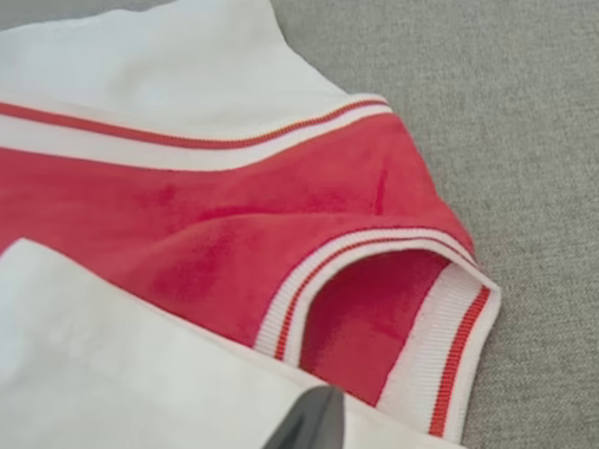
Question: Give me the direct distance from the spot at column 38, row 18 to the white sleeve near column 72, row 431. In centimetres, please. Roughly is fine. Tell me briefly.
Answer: 27 centimeters or so.

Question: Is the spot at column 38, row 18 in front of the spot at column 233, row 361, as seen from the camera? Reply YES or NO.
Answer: NO

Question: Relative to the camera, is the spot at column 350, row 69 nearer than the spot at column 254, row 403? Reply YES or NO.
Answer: NO

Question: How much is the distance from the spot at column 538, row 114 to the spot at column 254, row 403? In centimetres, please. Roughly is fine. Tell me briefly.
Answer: Straight line: 13 centimeters.

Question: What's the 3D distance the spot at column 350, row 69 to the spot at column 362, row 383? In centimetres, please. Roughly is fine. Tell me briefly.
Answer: 14 centimeters or so.

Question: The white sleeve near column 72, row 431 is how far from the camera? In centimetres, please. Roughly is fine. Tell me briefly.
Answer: 15 centimeters from the camera.

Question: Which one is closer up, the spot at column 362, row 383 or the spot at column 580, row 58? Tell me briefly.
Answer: The spot at column 362, row 383 is closer to the camera.

